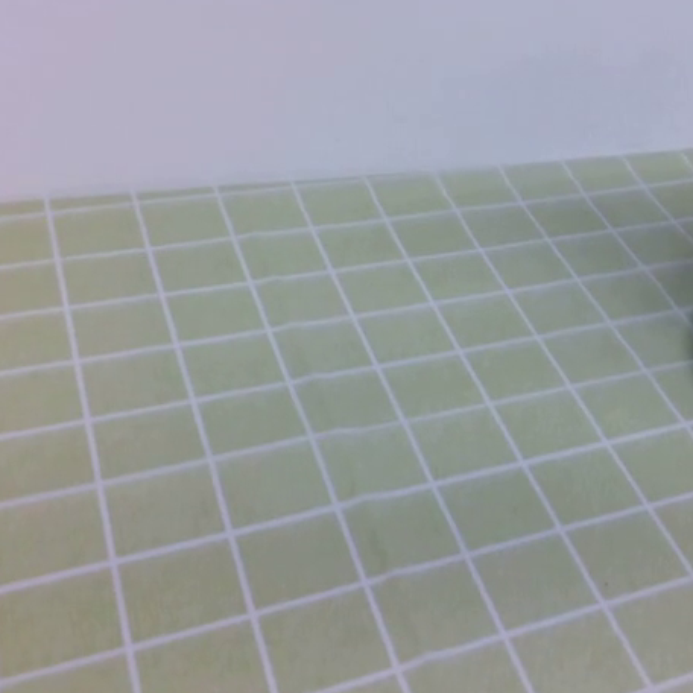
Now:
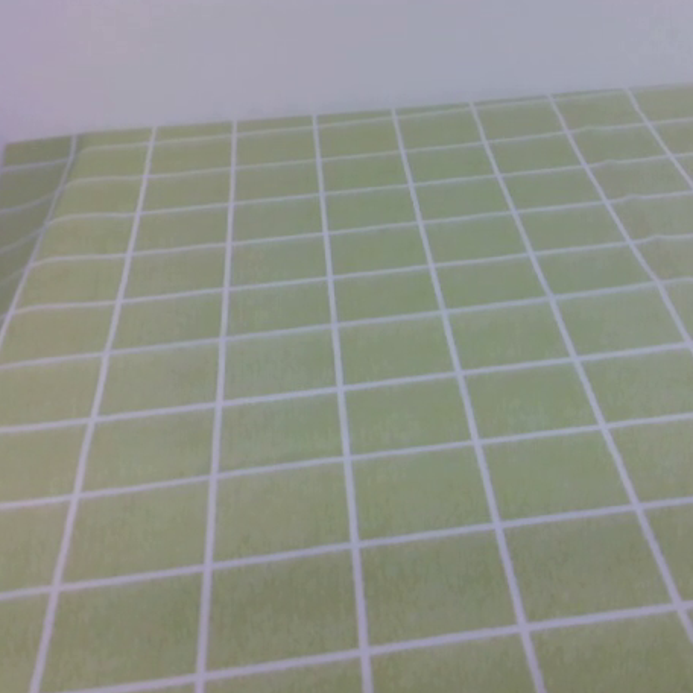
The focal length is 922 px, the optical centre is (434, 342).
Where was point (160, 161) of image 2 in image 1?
out of view
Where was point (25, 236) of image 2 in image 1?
out of view
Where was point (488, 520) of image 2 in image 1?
out of view
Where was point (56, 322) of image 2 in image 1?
out of view
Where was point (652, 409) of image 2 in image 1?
[299, 589]
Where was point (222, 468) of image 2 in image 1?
out of view
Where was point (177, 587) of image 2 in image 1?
out of view
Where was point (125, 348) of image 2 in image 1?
out of view
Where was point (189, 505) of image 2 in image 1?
out of view
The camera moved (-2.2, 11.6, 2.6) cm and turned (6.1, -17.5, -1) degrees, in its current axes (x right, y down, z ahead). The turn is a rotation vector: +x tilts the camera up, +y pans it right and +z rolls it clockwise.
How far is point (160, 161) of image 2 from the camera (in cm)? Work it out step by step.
Same point in image 1: out of view, so can't triangulate
Depth: about 50.4 cm
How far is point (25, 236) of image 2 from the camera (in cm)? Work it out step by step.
Same point in image 1: out of view, so can't triangulate
Depth: about 45.3 cm
